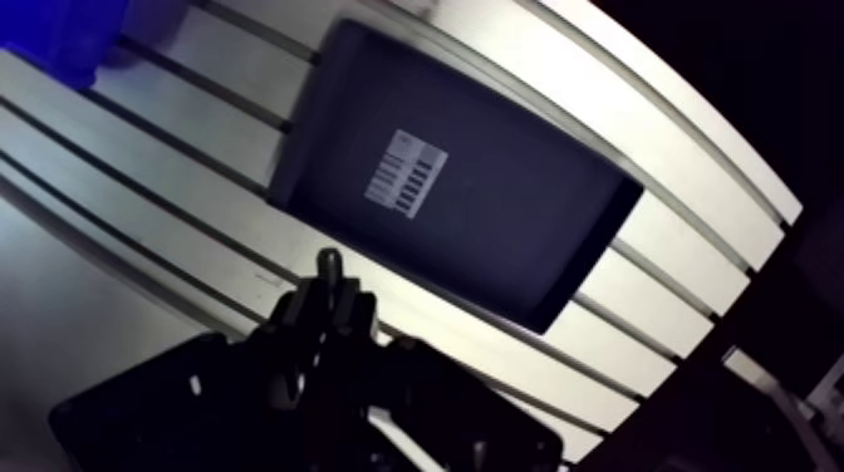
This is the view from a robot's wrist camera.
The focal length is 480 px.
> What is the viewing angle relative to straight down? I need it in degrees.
23 deg
